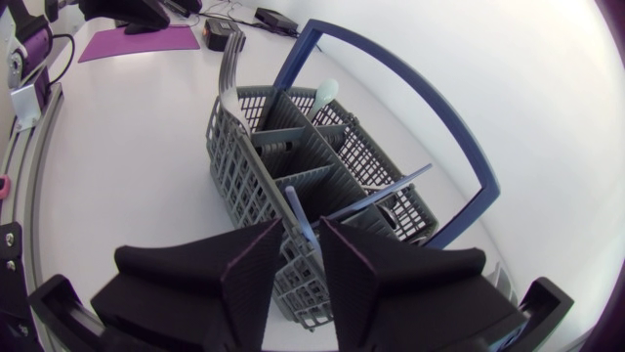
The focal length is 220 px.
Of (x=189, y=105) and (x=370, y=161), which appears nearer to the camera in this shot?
(x=370, y=161)

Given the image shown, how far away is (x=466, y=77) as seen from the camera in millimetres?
490

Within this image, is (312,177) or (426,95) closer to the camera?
(426,95)

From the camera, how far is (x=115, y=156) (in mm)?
216

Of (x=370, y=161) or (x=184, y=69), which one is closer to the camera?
(x=370, y=161)

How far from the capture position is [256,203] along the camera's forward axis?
0.588 ft

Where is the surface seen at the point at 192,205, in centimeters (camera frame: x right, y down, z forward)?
(-12.8, 4.7, 23.1)

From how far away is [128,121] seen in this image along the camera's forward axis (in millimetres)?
258

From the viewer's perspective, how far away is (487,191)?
0.093 m

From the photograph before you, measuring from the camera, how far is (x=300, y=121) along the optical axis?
0.753 feet

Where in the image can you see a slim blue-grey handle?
(300,216)

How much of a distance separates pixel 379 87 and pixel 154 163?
0.725 m

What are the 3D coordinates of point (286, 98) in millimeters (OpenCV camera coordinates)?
(-19, -74, 238)

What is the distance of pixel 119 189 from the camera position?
0.196m

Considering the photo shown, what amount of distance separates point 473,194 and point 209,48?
0.873 meters

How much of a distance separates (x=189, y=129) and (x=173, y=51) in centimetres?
30.8

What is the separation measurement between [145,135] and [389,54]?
1.032 feet

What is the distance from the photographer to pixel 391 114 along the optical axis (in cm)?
68.8
